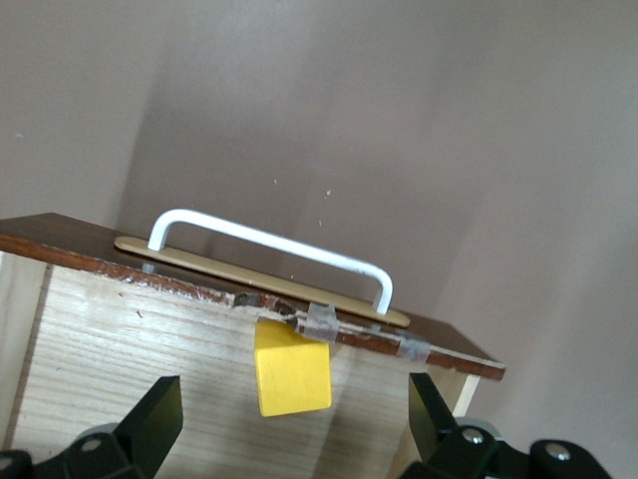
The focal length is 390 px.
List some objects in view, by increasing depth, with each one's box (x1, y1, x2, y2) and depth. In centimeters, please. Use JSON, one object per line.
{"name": "yellow block", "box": [254, 320, 332, 417], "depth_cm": 25.2}
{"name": "wooden drawer", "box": [0, 215, 504, 478], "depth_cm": 27.6}

